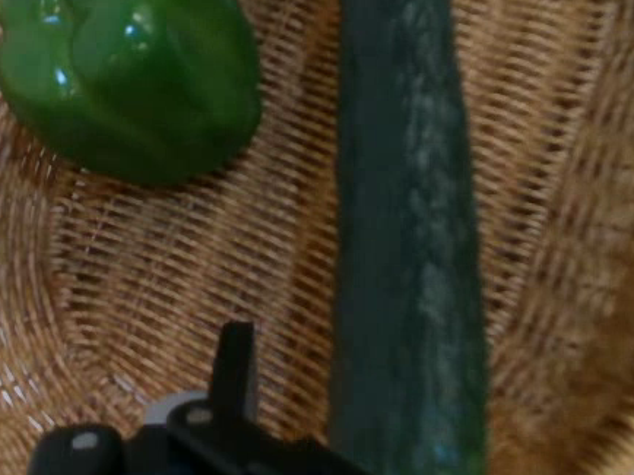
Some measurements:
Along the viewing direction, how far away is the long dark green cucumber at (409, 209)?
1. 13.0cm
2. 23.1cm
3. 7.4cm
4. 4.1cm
2
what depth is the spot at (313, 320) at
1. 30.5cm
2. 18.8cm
1
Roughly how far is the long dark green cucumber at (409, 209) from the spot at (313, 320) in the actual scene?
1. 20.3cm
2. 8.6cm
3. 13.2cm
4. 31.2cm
2
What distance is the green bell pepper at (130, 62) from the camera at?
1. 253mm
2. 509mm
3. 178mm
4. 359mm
1
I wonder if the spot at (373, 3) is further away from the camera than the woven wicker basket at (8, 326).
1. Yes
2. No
2
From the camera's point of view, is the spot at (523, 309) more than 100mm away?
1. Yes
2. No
1
